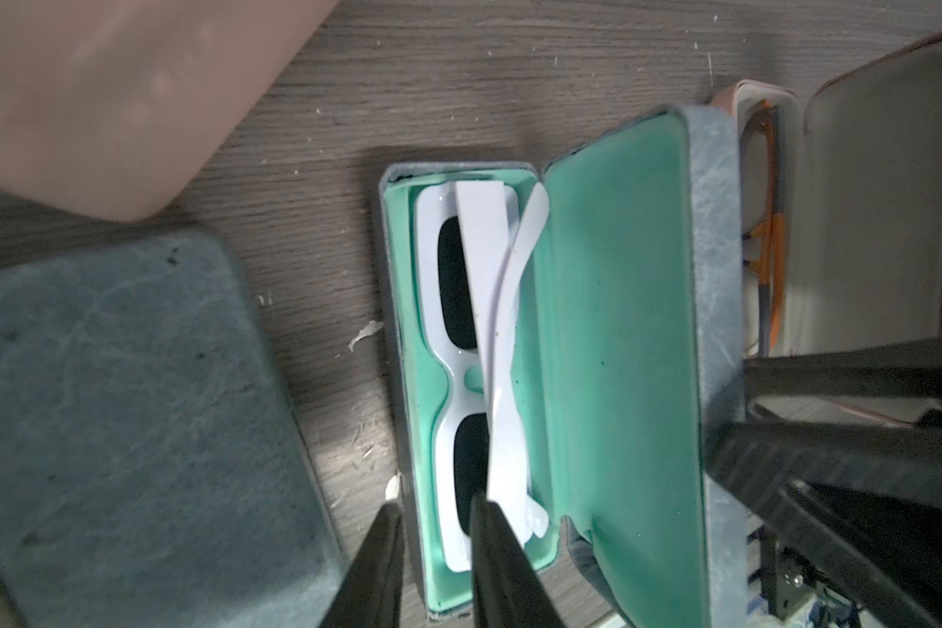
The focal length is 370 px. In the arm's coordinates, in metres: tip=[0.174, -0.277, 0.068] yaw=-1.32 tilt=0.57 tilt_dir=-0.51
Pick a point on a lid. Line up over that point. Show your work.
Lid: at (639, 245)
Going straight down, the gripper lands at: (375, 446)
Gap right in the image ≈ 0.052 m
Gap up in the image ≈ 0.068 m
Image right, in the arm's axes = (cos(yaw), sin(yaw)) = (cos(-1.32), sin(-1.32)) = (0.248, -0.969)
Image up, in the arm's axes = (-sin(yaw), cos(yaw)) = (0.969, 0.248)
Move = gap right * image right + gap up * image up = 0.052 * (0.248, -0.969) + 0.068 * (0.969, 0.248) = (0.079, -0.034) m
New position = tip + move = (0.174, -0.277) + (0.079, -0.034) = (0.253, -0.311) m
Length of the move = sqrt(0.079^2 + (-0.034)^2) = 0.086 m
Lined up to begin with (within 0.02 m)? 0.086 >= 0.02, so no
